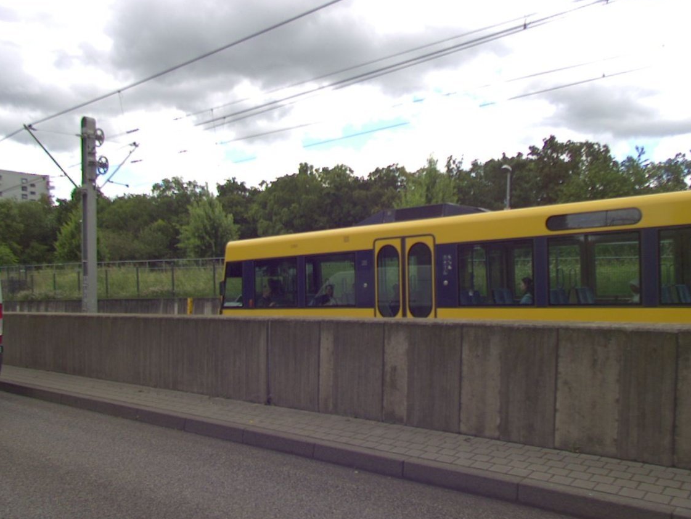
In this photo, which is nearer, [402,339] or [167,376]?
[402,339]

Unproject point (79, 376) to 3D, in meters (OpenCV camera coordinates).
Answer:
(-4.58, 1.95, 10.30)

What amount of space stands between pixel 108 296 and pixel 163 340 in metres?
20.4

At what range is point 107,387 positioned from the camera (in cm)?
929

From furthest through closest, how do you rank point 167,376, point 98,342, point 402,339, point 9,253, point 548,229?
point 548,229 → point 98,342 → point 167,376 → point 9,253 → point 402,339

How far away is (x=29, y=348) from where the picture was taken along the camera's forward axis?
797 cm

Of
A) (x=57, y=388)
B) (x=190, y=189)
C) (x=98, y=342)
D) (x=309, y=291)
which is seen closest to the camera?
(x=57, y=388)

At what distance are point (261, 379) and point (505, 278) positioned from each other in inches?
210

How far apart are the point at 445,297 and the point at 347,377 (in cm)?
782

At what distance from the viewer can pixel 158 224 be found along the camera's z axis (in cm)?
6540

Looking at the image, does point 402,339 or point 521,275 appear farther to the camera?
point 521,275

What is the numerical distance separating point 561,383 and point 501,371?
53cm

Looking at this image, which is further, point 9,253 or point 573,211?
point 573,211

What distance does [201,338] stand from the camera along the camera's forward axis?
826cm

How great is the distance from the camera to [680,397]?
4702mm

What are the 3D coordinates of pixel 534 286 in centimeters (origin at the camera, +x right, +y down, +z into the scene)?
(373, 52, 1235)

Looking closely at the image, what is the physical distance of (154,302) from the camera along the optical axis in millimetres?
23993

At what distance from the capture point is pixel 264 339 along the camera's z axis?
7.50 meters

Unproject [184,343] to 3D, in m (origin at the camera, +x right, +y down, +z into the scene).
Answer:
(-2.26, 1.14, 8.51)

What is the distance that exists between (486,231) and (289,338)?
17.7 ft

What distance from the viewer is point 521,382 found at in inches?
215

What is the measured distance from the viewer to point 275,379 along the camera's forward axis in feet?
24.1

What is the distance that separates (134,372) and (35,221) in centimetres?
7876
